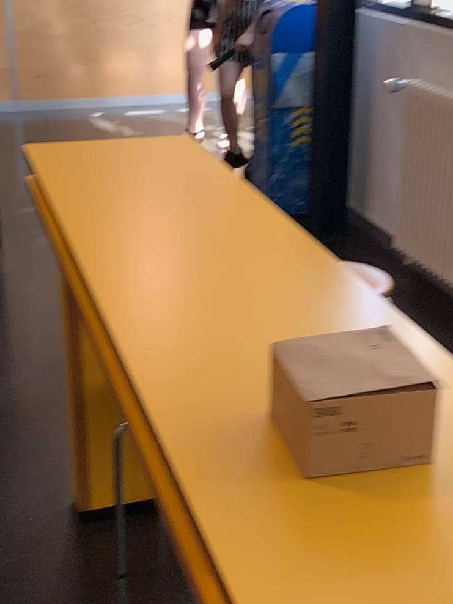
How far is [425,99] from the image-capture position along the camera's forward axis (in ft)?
13.0

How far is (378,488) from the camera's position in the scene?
1.18m

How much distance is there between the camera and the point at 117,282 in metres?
1.81

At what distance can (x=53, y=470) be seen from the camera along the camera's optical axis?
9.42 feet

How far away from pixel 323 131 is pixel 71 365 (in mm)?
2481

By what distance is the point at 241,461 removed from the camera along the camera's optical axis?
4.05 ft

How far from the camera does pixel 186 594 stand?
2.31m

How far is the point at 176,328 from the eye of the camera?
162cm

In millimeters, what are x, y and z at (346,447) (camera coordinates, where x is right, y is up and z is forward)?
(147, -178, 1196)

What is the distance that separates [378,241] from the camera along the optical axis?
4.44 meters

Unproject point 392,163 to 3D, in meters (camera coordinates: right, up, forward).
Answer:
(0.76, 0.63, 4.42)

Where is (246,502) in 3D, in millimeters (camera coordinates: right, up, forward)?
(23, -235, 1152)

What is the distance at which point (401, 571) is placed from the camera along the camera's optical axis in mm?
1039
